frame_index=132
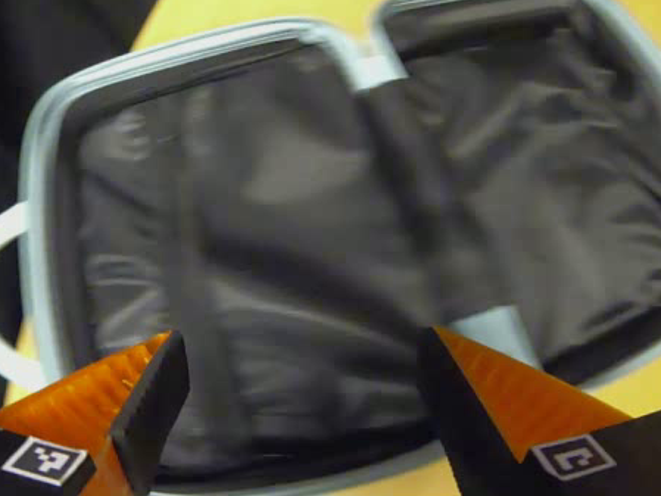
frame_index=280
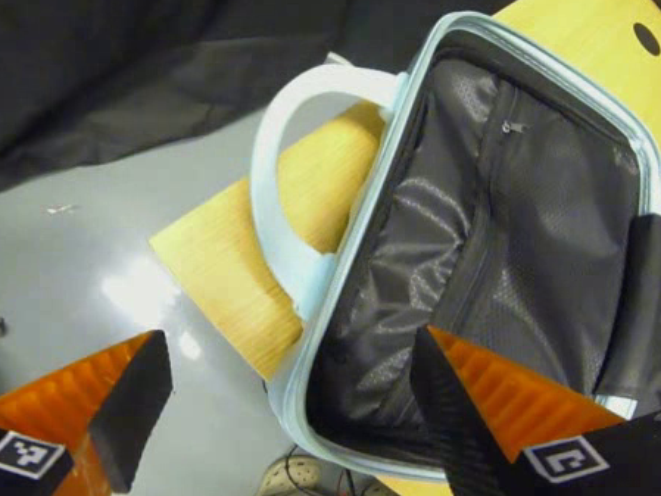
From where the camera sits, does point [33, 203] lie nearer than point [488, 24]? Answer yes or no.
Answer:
No.
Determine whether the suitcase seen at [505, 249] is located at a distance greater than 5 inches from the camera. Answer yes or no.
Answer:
Yes.
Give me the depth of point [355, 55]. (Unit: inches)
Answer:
41.0 inches.
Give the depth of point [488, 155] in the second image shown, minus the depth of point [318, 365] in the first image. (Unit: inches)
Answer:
1.7 inches.
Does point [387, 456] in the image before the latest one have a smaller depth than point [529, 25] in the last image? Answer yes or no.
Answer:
Yes.
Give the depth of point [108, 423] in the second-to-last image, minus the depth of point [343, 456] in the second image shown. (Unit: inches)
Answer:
-4.6 inches.
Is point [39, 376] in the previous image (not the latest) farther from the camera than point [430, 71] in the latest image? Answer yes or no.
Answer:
No.
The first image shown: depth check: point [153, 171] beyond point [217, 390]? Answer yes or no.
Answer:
Yes.
